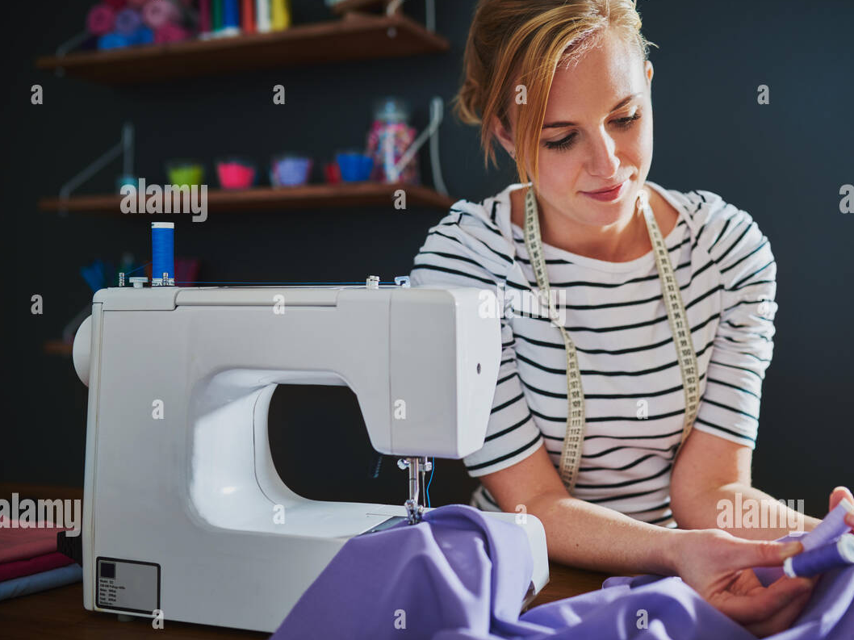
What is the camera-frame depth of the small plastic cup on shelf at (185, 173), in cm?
282.2
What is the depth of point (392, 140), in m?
2.588
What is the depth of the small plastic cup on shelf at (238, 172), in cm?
275.6
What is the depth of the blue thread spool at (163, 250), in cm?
105.8
